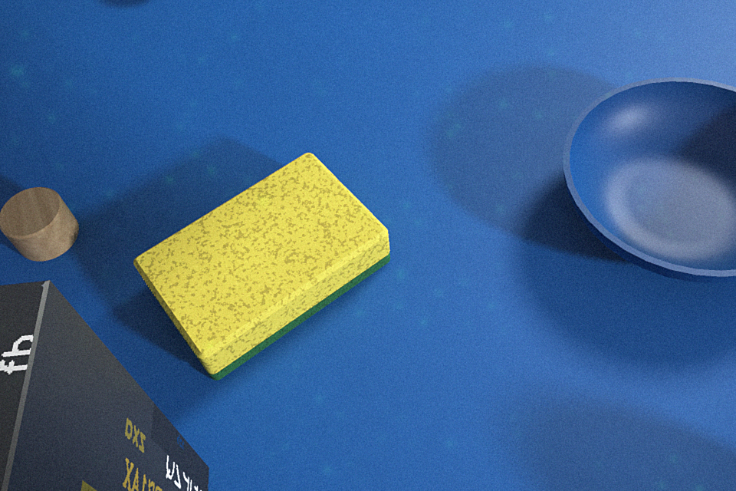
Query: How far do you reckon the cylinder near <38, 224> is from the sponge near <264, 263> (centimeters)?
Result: 11.9
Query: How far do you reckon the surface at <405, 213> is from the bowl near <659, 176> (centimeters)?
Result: 13.0
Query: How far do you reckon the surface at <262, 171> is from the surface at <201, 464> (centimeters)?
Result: 16.4
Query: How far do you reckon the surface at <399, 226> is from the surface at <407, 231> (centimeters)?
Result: 0.5
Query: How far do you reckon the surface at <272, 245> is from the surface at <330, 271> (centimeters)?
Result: 3.1
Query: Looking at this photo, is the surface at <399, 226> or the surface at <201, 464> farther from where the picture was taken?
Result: surface at <399, 226>
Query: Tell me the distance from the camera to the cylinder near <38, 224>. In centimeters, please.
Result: 35.9
